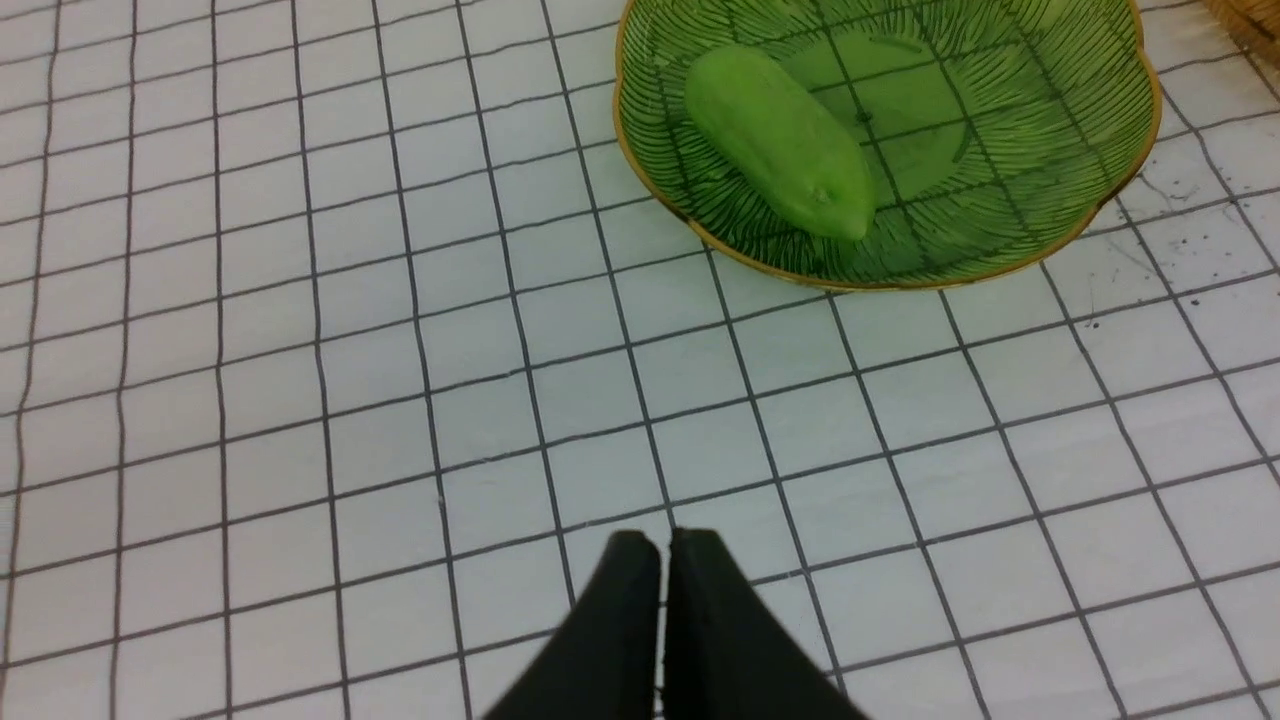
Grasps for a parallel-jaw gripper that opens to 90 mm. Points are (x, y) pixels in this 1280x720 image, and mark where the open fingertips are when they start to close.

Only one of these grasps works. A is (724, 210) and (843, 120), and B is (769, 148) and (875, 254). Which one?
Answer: A

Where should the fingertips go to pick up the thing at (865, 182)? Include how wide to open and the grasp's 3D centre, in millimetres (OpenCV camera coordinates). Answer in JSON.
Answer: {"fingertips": [[702, 197], [839, 107]], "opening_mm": 84, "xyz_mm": [62, -107, 438]}

